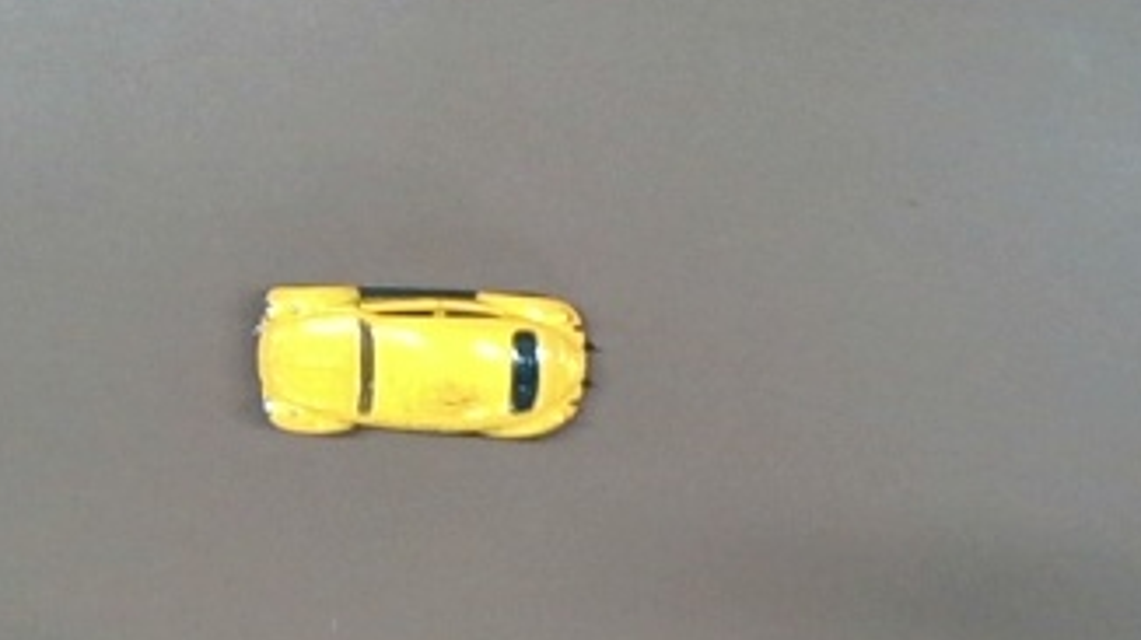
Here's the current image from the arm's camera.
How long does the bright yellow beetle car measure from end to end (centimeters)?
roughly 10.3 cm
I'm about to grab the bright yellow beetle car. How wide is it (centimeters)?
roughly 4.4 cm
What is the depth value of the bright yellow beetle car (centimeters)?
roughly 41.7 cm
